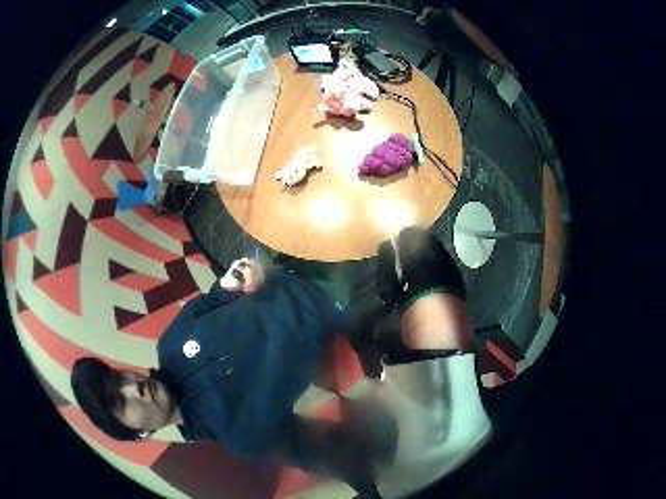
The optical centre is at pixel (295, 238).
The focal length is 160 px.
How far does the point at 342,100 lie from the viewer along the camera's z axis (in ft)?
0.933

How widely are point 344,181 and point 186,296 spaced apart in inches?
63.97

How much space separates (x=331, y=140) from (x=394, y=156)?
166 millimetres

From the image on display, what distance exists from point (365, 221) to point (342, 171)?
130mm

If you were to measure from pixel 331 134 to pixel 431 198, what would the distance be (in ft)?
0.936

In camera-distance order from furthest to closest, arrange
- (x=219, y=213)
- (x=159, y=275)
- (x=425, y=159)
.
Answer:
(x=219, y=213) > (x=159, y=275) > (x=425, y=159)

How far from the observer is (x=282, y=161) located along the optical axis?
41.1 centimetres

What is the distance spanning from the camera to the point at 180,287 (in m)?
1.325

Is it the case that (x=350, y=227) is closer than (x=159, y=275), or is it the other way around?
(x=350, y=227)

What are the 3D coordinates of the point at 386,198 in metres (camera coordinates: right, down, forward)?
(0.202, -0.090, 0.326)

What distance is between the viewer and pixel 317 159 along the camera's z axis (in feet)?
1.191

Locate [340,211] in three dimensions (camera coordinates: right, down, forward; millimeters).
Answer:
(104, -64, 364)

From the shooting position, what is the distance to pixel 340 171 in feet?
1.178

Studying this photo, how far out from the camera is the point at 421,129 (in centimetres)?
27.6

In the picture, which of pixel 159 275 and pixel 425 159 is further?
pixel 159 275

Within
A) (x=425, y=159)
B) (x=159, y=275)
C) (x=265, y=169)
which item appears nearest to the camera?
(x=425, y=159)

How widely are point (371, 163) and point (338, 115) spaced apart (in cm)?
18.5

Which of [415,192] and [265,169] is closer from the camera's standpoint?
[415,192]

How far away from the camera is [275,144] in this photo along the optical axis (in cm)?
41.6

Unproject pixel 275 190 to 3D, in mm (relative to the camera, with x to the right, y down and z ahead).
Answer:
(-52, -131, 422)

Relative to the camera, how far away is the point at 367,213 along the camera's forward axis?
343 mm

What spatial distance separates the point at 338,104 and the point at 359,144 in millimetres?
108

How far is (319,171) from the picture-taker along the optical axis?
0.377 m
